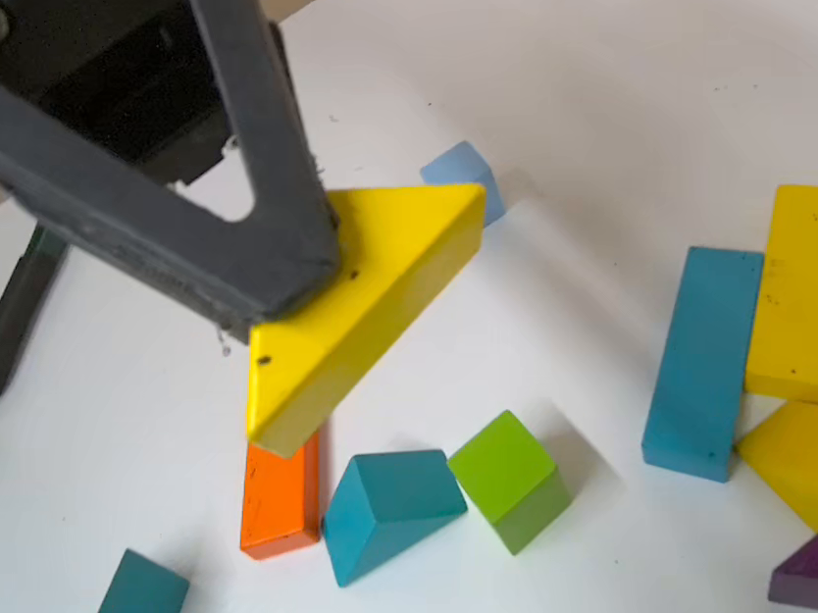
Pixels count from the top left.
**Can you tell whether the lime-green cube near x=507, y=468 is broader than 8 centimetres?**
nope

